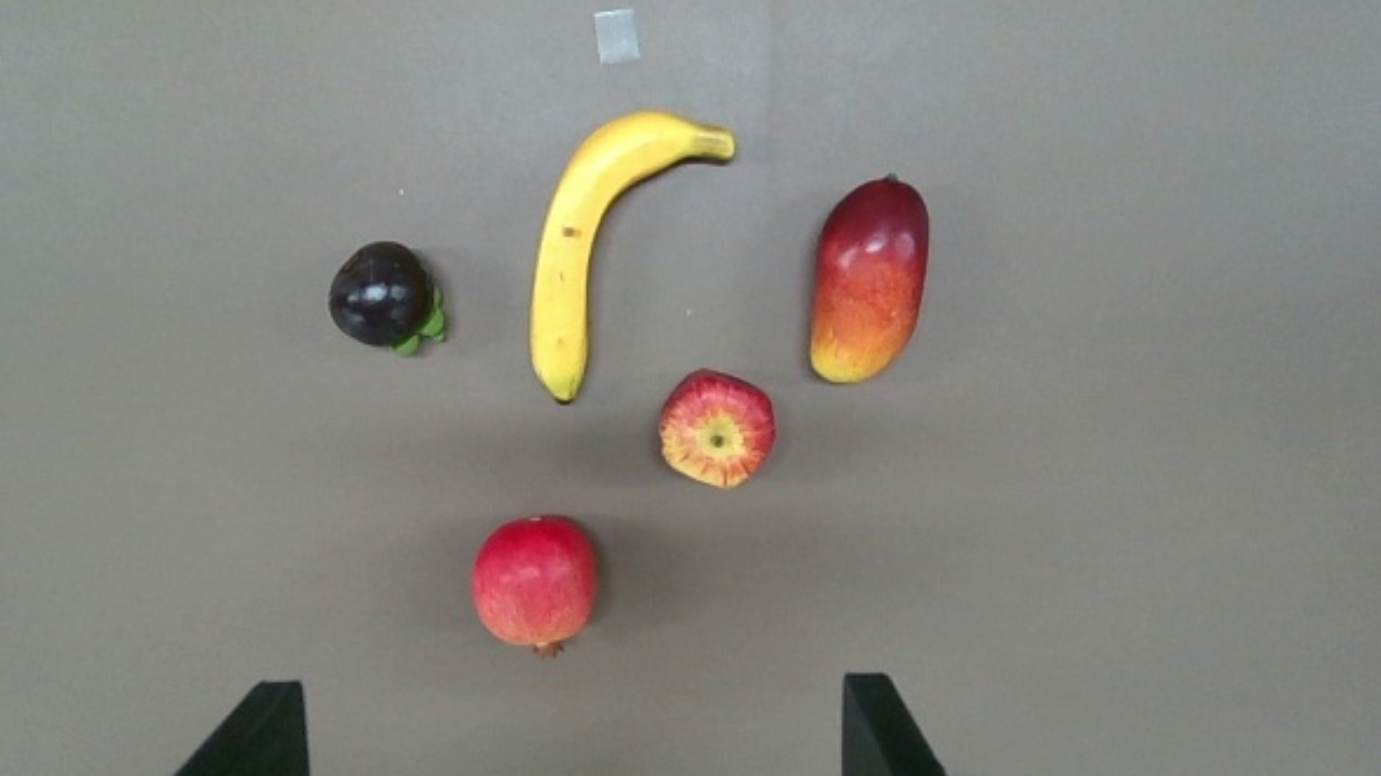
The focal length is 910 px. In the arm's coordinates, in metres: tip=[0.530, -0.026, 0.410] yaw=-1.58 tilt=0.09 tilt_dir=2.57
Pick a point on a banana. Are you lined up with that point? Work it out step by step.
Banana: pixel (634, 146)
Spot straight below the gripper: (652, 346)
Offset right in the image ≈ -0.008 m
Offset up in the image ≈ 0.122 m
Image right, in the arm's axes = (cos(yaw), sin(yaw)) = (cos(-1.58), sin(-1.58)) = (-0.009, -1.000)
Image up, in the arm's axes = (-sin(yaw), cos(yaw)) = (1.000, -0.009)
Move = offset right × image right + offset up × image up = -0.008 × (-0.009, -1.000) + 0.122 × (1.000, -0.009) = (0.122, 0.007) m
Target = tip + move = (0.530, -0.026) + (0.122, 0.007) = (0.652, -0.019) m
Length of the move = √(0.122² + 0.007²) = 0.122 m
Lined up (within 0.02 m)? 0.122 ≥ 0.02, so no
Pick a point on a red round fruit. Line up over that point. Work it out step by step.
Red round fruit: pixel (533, 566)
Spot straight below the gripper: (652, 346)
Offset right in the image ≈ -0.072 m
Offset up in the image ≈ -0.121 m
Image right, in the arm's axes = (cos(yaw), sin(yaw)) = (cos(-1.58), sin(-1.58)) = (-0.009, -1.000)
Image up, in the arm's axes = (-sin(yaw), cos(yaw)) = (1.000, -0.009)
Move = offset right × image right + offset up × image up = -0.072 × (-0.009, -1.000) + (-0.121) × (1.000, -0.009) = (-0.120, 0.073) m
Target = tip + move = (0.530, -0.026) + (-0.120, 0.073) = (0.410, 0.047) m
Length of the move = √((-0.120)² + 0.073²) = 0.140 m
Lined up already (within 0.02 m)? 0.140 ≥ 0.02, so no
